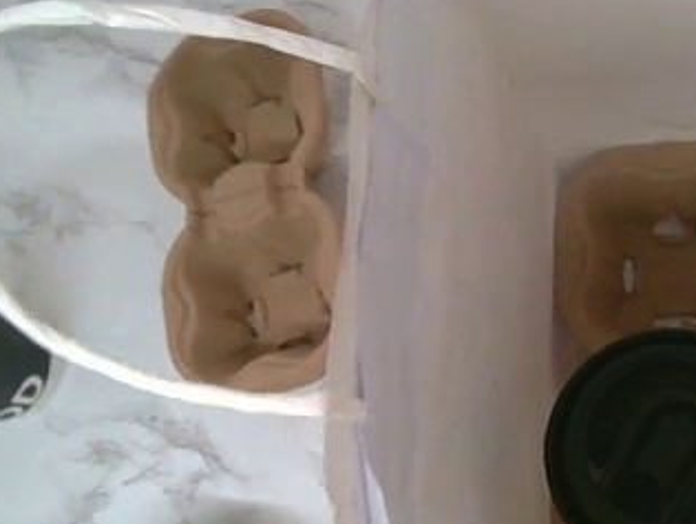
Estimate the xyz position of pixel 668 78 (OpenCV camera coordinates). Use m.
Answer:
(0.126, -0.073, 0.333)

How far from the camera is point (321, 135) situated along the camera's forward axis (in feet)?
1.566

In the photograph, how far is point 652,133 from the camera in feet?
1.291

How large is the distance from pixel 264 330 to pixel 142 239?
11.8 centimetres

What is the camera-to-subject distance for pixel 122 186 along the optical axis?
586 mm

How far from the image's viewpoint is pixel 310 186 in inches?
18.89

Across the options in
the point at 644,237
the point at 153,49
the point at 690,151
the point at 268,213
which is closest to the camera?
the point at 690,151

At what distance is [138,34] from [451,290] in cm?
42.9

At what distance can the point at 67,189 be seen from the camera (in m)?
0.604

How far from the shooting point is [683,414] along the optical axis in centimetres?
28.1

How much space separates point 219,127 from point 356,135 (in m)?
0.343

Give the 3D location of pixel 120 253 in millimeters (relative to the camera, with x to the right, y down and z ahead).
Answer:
(-140, -5, 572)

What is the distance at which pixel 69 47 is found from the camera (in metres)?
0.639

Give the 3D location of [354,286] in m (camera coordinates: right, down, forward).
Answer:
(0.002, 0.006, 0.196)

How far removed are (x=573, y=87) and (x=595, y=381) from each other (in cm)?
12.3

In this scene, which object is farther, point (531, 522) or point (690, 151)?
point (690, 151)

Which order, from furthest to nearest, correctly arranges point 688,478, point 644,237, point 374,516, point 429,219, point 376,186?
point 644,237
point 688,478
point 429,219
point 376,186
point 374,516

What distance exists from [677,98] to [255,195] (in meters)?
0.224

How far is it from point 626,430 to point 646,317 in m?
0.127

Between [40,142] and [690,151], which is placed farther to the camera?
[40,142]

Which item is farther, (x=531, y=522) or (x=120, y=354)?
(x=120, y=354)

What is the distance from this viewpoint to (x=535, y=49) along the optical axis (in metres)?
0.315

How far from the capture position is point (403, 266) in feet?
0.728
